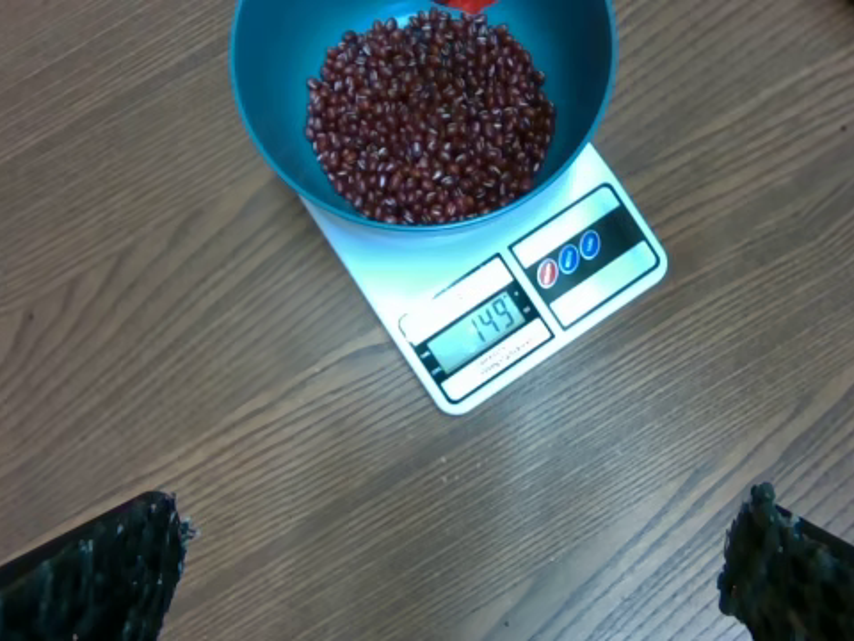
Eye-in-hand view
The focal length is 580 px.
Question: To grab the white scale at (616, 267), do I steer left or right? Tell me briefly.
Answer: Right, no doubt.

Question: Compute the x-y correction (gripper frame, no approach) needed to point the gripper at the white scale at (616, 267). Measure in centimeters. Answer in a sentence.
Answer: The gripper should go 8.4 cm to the right and 4.2 cm down.

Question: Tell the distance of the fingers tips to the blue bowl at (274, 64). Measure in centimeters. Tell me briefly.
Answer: Something like 25.5 cm.

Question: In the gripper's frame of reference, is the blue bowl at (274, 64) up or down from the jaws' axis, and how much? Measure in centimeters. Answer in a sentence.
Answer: The up/down move of the end effector in its own frame that lines it up with the blue bowl at (274, 64) is 6.2 cm up.

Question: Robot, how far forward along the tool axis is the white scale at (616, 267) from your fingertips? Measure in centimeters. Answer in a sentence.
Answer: The white scale at (616, 267) is 23.0 cm ahead.

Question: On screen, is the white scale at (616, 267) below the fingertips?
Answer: No.

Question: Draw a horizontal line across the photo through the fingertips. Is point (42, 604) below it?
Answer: Yes.

